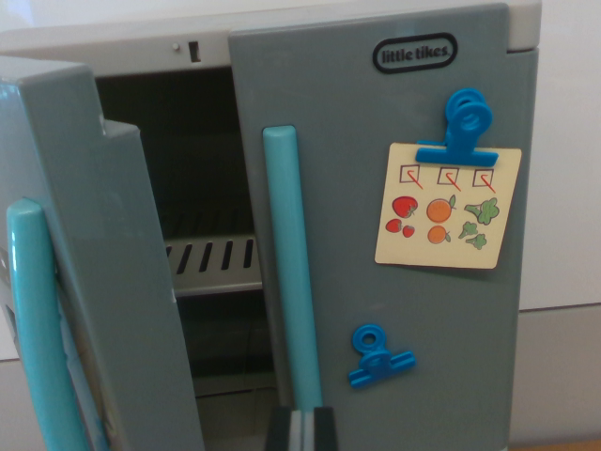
Which is closest to the camera between the surface at column 574, row 94 and the surface at column 56, row 393? Return JSON.
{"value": "surface at column 56, row 393"}
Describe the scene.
A grey toy fridge with teal handles stands with its left door open, showing a slotted shelf inside. Two blue clips are on the right door, and one holds a cream card with pictures of strawberries, oranges and broccoli. The tips of a dark gripper show at the bottom edge.
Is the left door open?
Yes, it's open.
distance from camera to the teal vertical handle near column 289, row 263? I need it in centimetres. Return JSON.
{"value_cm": 34.7}
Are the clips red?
No, the clips are blue.
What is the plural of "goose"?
It's "geese".
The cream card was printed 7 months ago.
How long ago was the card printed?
The card was printed 7 months ago.
Out of the blue clip near column 467, row 127 and the grey slotted shelf near column 214, row 263, which is closer in? Return JSON.
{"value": "blue clip"}
Does the point near column 568, row 188 or the cream food chart near column 446, row 205 sit farther from the camera? Return JSON.
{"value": "point near column 568, row 188"}
